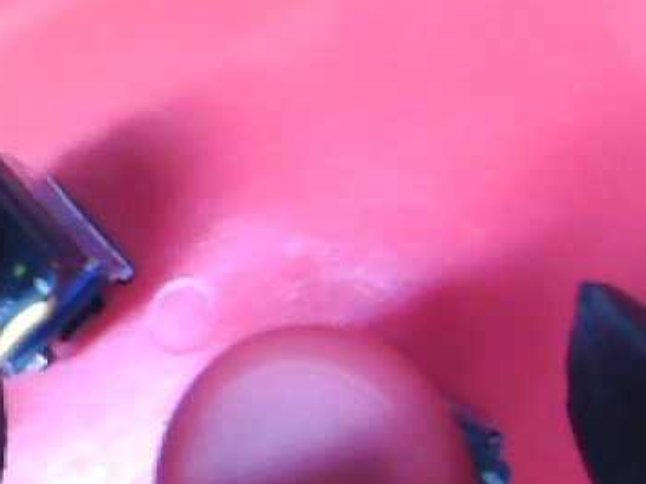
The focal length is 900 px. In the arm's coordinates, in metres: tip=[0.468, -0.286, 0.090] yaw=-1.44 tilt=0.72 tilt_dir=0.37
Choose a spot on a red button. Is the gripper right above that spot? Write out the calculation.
Red button: at (311, 452)
Where the gripper would land: (298, 366)
Error right in the picture ≈ 0.004 m
Error up in the picture ≈ -0.010 m
Picture right, in the arm's axes = (cos(yaw), sin(yaw)) = (cos(-1.44), sin(-1.44)) = (0.130, -0.991)
Picture up, in the arm's axes = (-sin(yaw), cos(yaw)) = (0.991, 0.130)
Move = error right · picture right + error up · picture up = 0.004 · (0.130, -0.991) + (-0.010) · (0.991, 0.130) = (-0.009, -0.005) m
Target = tip + move = (0.468, -0.286) + (-0.009, -0.005) = (0.459, -0.291) m
Length of the move = √((-0.009)² + (-0.005)²) = 0.010 m
Lined up (within 0.02 m)? 0.010 < 0.02, so yes
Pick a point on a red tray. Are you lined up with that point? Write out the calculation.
Red tray: at (464, 13)
Where the gripper would land: (298, 366)
Error right in the picture ≈ 0.026 m
Error up in the picture ≈ 0.076 m
Picture right, in the arm's axes = (cos(yaw), sin(yaw)) = (cos(-1.44), sin(-1.44)) = (0.130, -0.991)
Picture up, in the arm's axes = (-sin(yaw), cos(yaw)) = (0.991, 0.130)
Move = error right · picture right + error up · picture up = 0.026 · (0.130, -0.991) + 0.076 · (0.991, 0.130) = (0.079, -0.016) m
Target = tip + move = (0.468, -0.286) + (0.079, -0.016) = (0.547, -0.302) m
Length of the move = √(0.079² + (-0.016)²) = 0.081 m
Lined up (within 0.02 m)? 0.081 ≥ 0.02, so no
